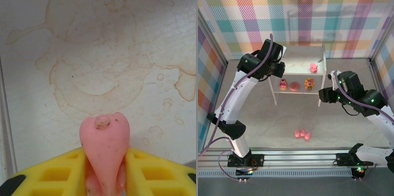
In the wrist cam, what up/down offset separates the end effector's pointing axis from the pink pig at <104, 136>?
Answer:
Up by 1.6 centimetres.
